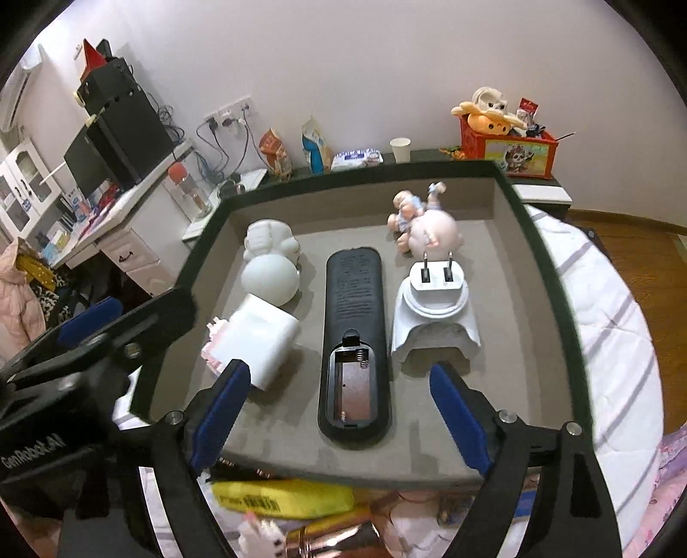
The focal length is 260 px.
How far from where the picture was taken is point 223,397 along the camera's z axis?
8.2 cm

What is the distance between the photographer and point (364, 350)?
16.5 centimetres

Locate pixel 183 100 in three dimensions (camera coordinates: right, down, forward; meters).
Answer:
(-0.673, -0.843, 0.767)

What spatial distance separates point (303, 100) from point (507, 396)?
1081 mm

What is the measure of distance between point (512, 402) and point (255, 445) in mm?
174

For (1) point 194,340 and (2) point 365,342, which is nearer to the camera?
(2) point 365,342

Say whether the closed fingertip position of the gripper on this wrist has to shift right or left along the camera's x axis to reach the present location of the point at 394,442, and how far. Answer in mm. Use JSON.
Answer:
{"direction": "right", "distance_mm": 32}

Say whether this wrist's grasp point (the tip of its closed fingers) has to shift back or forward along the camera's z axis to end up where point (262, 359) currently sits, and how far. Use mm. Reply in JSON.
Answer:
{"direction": "forward", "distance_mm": 23}

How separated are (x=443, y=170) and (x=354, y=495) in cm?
25.5

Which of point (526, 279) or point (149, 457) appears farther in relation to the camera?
point (526, 279)

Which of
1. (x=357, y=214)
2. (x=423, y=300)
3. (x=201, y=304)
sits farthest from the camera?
(x=357, y=214)

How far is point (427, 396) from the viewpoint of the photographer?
152 mm

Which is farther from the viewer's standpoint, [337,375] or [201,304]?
[201,304]

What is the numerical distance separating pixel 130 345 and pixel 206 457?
0.04m

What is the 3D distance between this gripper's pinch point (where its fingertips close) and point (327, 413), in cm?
3.9

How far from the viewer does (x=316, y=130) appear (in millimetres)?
867

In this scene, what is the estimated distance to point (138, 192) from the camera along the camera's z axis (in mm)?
708

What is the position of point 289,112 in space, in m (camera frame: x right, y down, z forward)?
(-0.197, -0.719, 0.854)

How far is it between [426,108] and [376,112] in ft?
0.64

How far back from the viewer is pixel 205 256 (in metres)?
0.23

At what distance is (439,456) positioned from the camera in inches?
5.03

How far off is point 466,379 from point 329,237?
0.585 feet

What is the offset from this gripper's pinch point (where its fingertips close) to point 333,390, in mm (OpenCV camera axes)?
(-4, 23, 27)

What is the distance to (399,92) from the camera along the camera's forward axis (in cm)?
74.8

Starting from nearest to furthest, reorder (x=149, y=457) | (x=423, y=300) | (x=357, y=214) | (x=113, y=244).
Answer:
(x=149, y=457)
(x=423, y=300)
(x=357, y=214)
(x=113, y=244)

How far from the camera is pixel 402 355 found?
16.0cm

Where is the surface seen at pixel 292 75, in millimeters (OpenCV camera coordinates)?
(-172, -810, 723)
